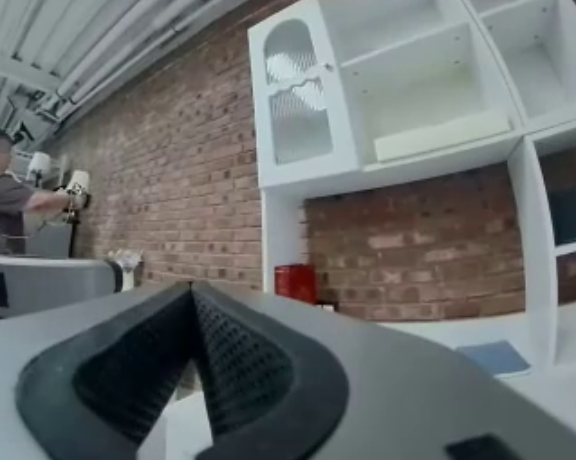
camera to the point at 443,96 distance pls
(in centimetres) Roughly is fine. Write numbers in words.
=> Eighty-five centimetres.
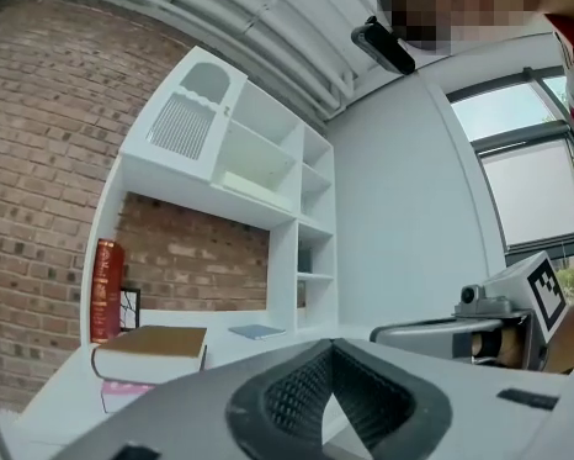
camera to the point at 368,119 distance pls
(in centimetres) Roughly is fine. Write numbers in words.
=> One hundred fifty-one centimetres.
